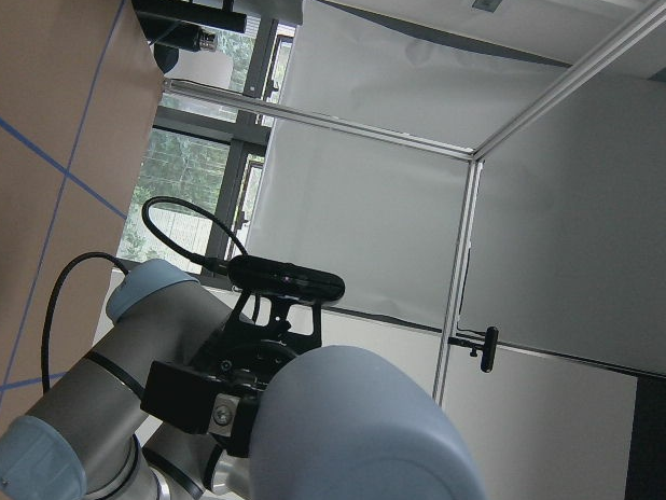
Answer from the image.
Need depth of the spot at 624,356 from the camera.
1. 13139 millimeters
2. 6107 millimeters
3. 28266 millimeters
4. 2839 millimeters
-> 4.
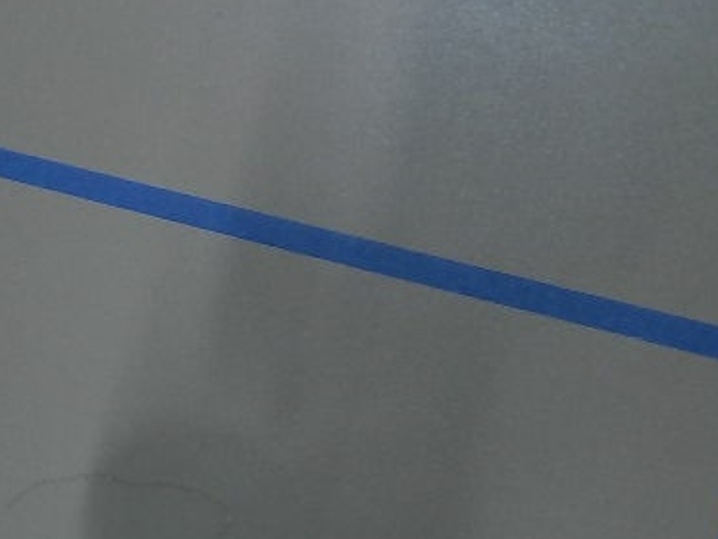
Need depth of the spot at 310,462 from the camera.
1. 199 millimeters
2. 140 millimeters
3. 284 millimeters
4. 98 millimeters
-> 3.
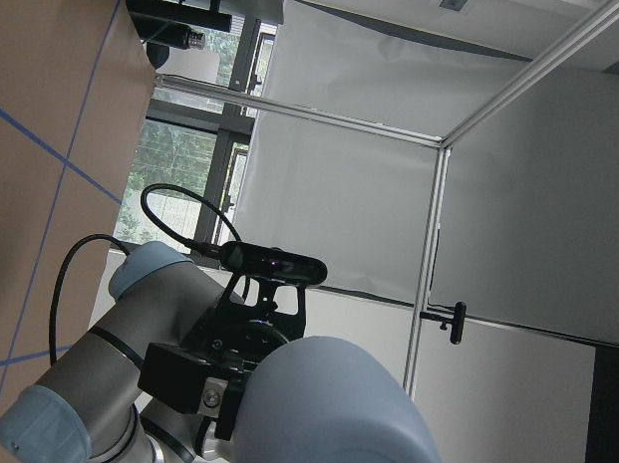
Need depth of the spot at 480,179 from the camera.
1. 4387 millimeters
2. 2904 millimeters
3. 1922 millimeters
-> 2.
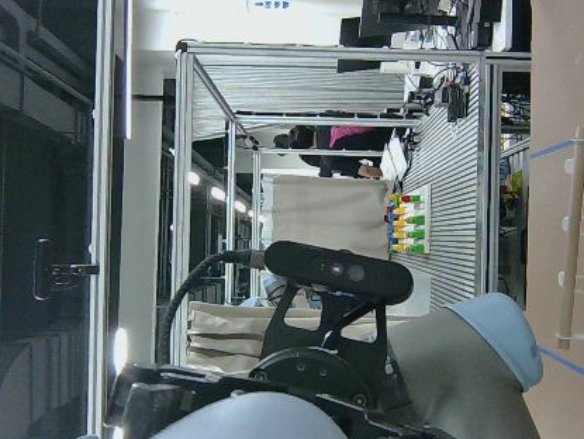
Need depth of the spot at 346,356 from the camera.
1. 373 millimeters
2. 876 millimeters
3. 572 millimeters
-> 1.
